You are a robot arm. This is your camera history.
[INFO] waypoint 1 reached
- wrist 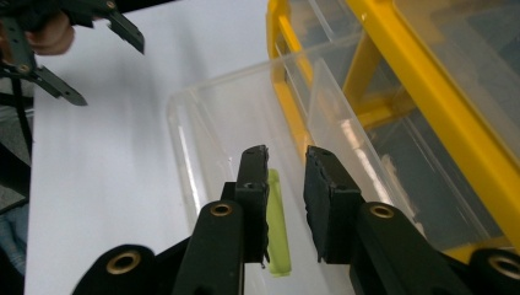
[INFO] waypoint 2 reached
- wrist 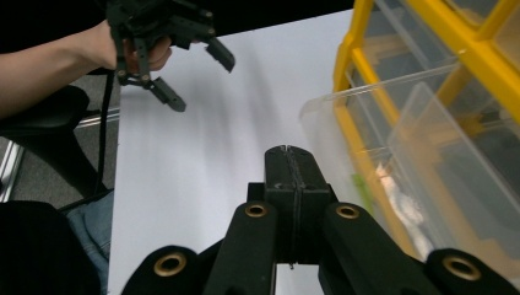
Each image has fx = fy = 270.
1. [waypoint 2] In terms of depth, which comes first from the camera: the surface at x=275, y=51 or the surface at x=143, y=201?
the surface at x=143, y=201
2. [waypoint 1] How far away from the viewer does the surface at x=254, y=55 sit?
roughly 39.2 cm
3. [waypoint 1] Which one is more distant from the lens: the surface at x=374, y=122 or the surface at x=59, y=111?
the surface at x=59, y=111
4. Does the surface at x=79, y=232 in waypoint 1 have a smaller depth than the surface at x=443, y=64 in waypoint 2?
no
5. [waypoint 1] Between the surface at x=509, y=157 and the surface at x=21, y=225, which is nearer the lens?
the surface at x=509, y=157
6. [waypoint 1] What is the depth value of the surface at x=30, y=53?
roughly 22.6 cm
